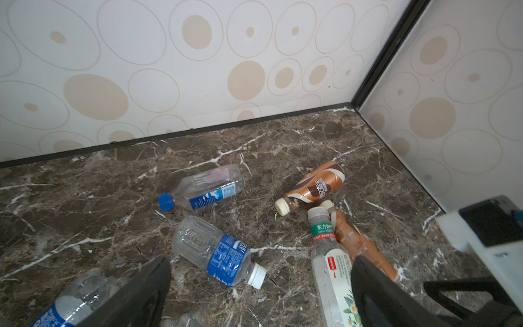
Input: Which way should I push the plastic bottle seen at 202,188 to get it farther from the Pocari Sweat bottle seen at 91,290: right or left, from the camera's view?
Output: right
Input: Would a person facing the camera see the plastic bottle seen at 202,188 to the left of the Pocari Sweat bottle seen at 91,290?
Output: yes
